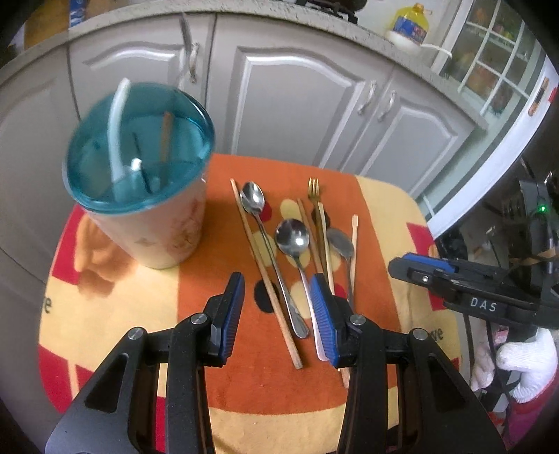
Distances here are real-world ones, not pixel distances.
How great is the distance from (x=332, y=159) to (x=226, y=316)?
26.16 inches

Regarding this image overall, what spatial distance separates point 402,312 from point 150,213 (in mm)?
294

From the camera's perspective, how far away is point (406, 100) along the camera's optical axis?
1.484ft

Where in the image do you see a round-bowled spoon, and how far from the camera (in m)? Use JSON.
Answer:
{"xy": [292, 237], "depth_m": 0.235}

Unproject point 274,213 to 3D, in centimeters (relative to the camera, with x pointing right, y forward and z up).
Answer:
(-0.2, 27.1, 1.9)

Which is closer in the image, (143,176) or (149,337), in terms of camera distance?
(149,337)

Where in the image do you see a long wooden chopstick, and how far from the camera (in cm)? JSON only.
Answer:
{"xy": [266, 276], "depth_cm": 21.7}

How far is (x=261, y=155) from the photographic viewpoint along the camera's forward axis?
25.20 inches

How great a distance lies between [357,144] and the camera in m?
0.605

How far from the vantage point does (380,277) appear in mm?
254

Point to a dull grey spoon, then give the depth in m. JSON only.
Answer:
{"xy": [341, 244], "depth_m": 0.264}

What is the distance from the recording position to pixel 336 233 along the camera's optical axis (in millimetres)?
274

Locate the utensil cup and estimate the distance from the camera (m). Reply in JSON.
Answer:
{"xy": [157, 223], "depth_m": 0.126}

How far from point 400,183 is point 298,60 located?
61.6 cm

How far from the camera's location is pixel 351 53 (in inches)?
14.24

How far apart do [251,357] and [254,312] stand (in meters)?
0.046

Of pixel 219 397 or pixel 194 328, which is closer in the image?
pixel 194 328

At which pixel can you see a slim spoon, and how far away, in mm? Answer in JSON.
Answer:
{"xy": [269, 244], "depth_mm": 243}

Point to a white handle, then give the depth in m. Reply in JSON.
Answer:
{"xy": [117, 118], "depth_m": 0.128}

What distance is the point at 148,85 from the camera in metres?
0.134

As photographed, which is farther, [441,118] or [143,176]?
[441,118]

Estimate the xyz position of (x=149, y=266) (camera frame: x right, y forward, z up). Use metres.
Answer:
(-0.128, 0.189, -0.038)

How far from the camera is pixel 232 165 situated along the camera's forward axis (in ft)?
0.996
